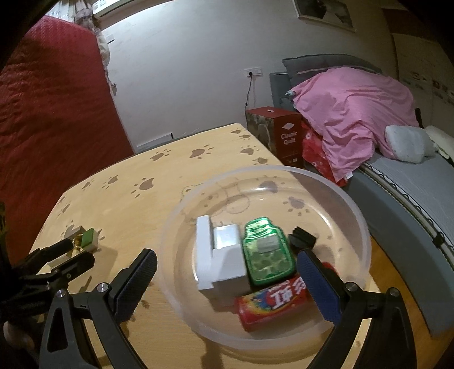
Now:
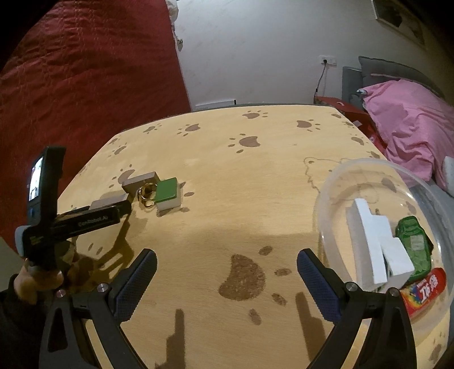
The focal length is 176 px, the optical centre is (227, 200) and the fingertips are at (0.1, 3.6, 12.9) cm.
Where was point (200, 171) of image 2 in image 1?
[109, 219]
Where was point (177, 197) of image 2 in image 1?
[93, 242]
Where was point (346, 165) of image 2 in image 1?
[201, 187]
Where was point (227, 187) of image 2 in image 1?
[123, 228]
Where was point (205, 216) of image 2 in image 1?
[109, 252]
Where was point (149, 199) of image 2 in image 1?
[80, 246]
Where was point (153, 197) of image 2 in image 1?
[81, 244]
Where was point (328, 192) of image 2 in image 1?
[178, 217]
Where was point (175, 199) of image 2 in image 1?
[91, 243]
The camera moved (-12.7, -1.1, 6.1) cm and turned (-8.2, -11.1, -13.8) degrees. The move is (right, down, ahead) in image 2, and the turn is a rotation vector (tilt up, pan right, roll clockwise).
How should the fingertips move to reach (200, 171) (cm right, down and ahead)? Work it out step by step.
Match in image 1: (109, 219)
Lens distortion: too large to triangulate
Estimated depth ≈ 26.5 cm
Right of the camera ≈ -4.2 cm
Down from the camera ≈ -4.5 cm
From the fingertips = (right, down, depth) - fingertips = (-4.2, -4.5, 26.5) - (0.1, 3.6, 12.9) = (-4.3, -8.1, 13.6) cm
Between the fingers? no
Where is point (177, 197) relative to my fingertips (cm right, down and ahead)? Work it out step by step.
Match in image 1: (93, 242)
Lens distortion: too large to triangulate
Estimated depth ≈ 21.2 cm
Right of the camera ≈ -6.3 cm
Down from the camera ≈ -0.3 cm
From the fingertips = (right, down, depth) - fingertips = (-6.3, -0.3, 21.2) - (0.1, 3.6, 12.9) = (-6.4, -3.9, 8.3) cm
Between the fingers? no
